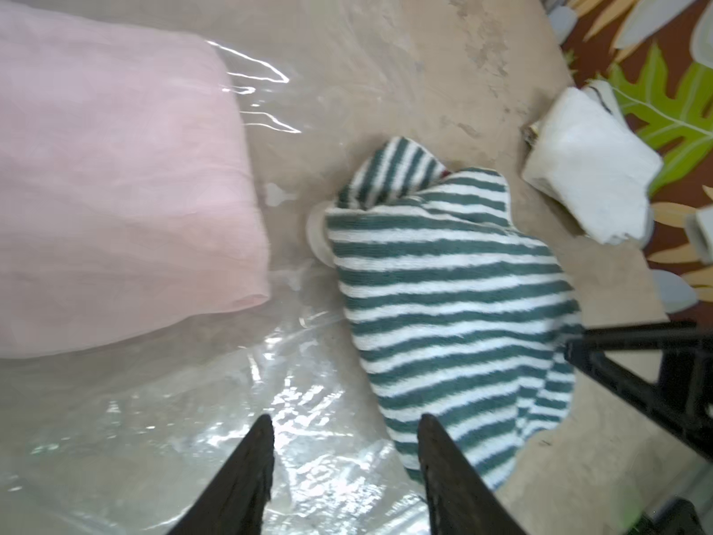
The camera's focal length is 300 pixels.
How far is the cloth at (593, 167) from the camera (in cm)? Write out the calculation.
Real span: about 17.8 cm
Edge pixels: (541, 121), (648, 214)
Apparent span = sqrt((648 - 541)^2 + (214 - 121)^2) = 142 px
Depth = focal length * real span / apparent span = 300 * 17.8 / 142 = 37.6 cm
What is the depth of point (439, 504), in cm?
7.8
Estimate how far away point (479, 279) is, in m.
0.21
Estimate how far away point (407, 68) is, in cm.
35.5
